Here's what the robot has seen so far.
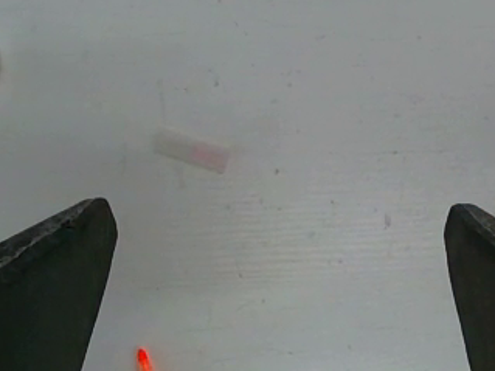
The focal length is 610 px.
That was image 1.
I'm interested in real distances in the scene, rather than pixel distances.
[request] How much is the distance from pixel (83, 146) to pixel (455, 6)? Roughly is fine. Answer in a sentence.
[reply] I'd say 25 centimetres.
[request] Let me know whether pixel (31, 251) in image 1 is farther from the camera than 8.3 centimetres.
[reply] Yes.
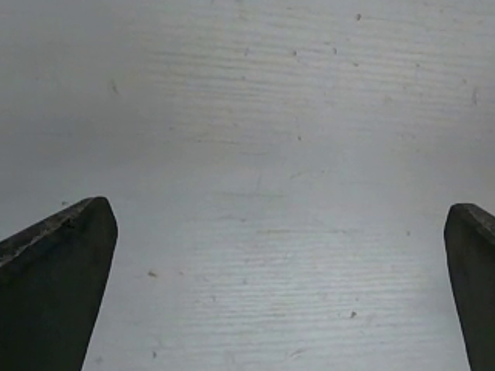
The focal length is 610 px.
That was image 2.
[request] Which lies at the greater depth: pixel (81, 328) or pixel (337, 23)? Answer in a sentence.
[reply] It's pixel (337, 23).
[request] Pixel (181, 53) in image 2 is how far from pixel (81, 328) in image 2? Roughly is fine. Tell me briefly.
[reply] About 15 centimetres apart.
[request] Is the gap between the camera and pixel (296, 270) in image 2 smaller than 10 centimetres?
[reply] No.
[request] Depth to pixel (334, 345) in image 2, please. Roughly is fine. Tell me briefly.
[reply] Depth: 29 centimetres.
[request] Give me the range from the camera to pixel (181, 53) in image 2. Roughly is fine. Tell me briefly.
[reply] Approximately 26 centimetres.
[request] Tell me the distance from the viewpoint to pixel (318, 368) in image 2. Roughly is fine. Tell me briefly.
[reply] Looks like 29 centimetres.
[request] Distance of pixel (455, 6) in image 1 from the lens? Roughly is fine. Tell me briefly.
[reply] Somewhere near 38 centimetres.
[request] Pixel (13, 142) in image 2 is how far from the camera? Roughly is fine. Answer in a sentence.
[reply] Pixel (13, 142) in image 2 sits about 26 centimetres away.
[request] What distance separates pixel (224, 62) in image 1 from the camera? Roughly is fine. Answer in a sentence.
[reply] It's about 36 centimetres away.
